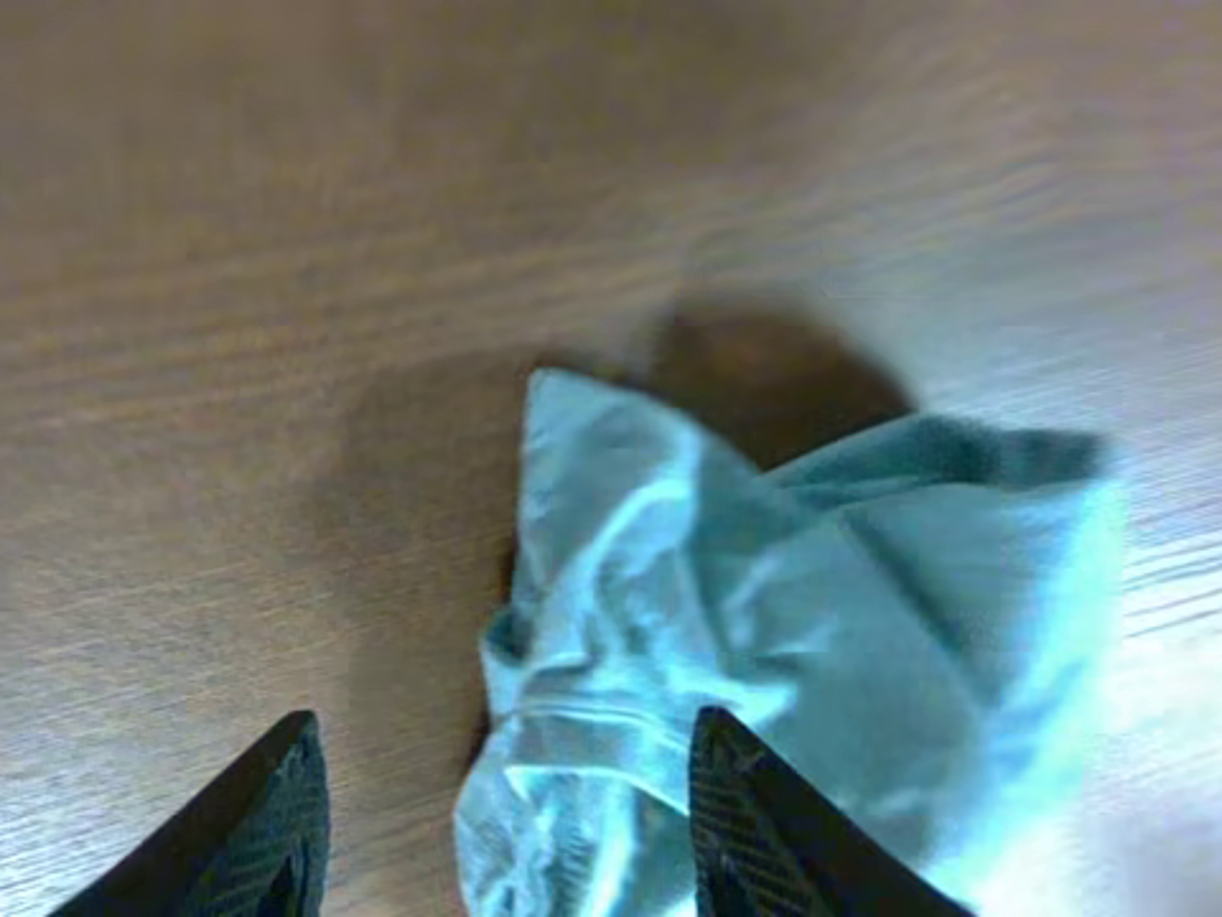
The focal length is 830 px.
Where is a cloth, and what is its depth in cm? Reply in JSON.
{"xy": [854, 594], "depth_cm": 20.9}
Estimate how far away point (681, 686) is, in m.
0.20
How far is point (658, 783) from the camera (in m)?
0.20
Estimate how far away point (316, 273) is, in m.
0.21
